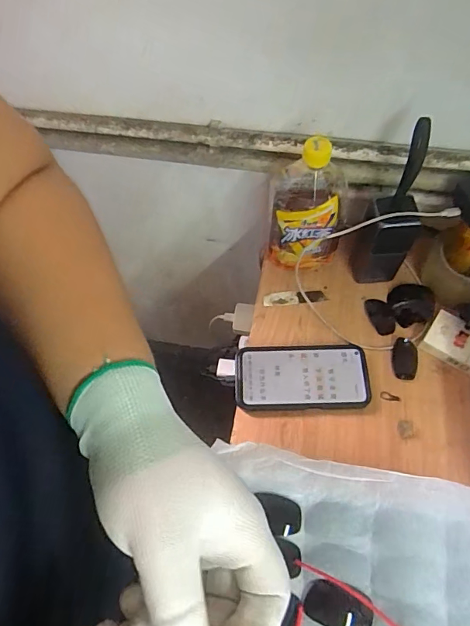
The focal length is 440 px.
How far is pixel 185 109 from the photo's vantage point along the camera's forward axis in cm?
55.5

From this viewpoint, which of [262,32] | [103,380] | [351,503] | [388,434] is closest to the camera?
[103,380]

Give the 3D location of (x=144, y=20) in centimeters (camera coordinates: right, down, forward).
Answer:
(-10.0, -32.4, 48.4)

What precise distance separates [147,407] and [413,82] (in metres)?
0.462

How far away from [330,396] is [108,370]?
1.171 feet

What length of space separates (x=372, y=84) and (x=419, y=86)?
0.167 ft

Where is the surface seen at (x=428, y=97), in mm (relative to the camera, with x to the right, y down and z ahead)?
(219, -244, 494)

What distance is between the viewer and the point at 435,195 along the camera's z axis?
0.583 meters

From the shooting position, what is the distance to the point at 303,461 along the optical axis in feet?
1.323

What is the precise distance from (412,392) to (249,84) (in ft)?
1.395

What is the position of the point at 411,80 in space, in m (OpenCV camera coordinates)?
(0.194, -0.255, 0.480)

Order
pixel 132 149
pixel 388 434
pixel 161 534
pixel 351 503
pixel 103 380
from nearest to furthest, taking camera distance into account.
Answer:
1. pixel 161 534
2. pixel 103 380
3. pixel 351 503
4. pixel 388 434
5. pixel 132 149

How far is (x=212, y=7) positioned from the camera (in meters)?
0.467

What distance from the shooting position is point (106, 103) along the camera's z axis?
0.565 meters

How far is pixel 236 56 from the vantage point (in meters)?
0.490

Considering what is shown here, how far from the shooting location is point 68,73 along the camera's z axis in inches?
20.65

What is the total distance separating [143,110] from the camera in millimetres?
569

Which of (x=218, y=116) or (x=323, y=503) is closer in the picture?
(x=323, y=503)

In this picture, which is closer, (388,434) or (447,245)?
(388,434)

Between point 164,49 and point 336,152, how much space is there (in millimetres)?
237

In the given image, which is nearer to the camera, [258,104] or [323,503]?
[323,503]

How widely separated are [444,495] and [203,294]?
26.00 inches

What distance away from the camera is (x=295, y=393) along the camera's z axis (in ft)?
1.766
